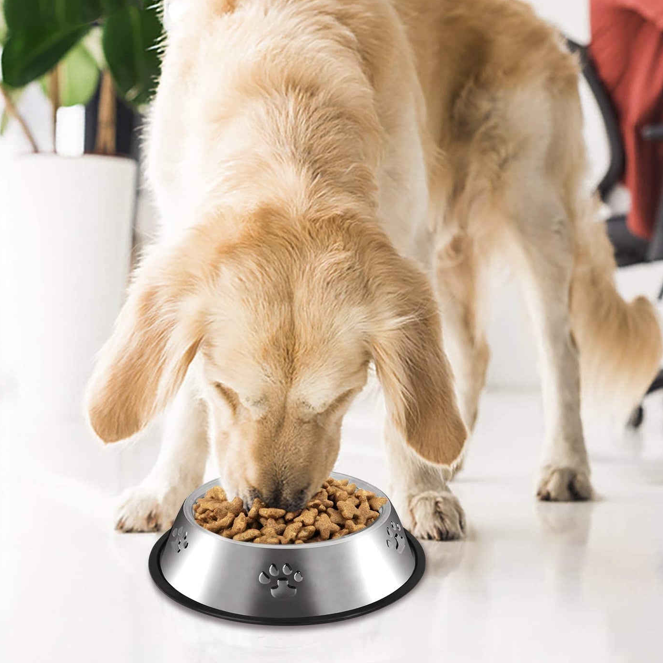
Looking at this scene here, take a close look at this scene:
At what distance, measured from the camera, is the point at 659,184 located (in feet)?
10.4

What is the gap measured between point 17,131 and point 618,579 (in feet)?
9.57

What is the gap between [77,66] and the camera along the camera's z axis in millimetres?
2922

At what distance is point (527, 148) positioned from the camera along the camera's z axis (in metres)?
2.17

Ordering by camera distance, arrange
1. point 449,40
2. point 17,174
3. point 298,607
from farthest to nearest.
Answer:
point 17,174, point 449,40, point 298,607

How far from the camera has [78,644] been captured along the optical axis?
123 cm

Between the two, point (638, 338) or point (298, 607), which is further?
point (638, 338)

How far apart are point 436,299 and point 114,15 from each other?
1837mm

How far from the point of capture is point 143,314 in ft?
4.17

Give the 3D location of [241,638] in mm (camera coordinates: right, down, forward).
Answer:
(-140, 479, 1238)

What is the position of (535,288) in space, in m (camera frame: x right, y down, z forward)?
(0.58, -0.12, 2.23)

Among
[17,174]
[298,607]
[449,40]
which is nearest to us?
[298,607]

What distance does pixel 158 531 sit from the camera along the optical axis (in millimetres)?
1710

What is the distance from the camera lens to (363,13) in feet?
5.46

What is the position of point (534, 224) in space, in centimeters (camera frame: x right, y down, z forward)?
(56, -30, 219)

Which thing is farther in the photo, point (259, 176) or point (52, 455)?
point (52, 455)

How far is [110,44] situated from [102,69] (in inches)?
17.1

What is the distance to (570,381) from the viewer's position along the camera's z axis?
216 centimetres

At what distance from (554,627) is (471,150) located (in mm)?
1334

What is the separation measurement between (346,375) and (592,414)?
59.0 inches

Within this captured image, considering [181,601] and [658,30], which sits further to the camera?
[658,30]

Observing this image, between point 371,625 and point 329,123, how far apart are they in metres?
0.87

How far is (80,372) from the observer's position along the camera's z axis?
9.34 feet
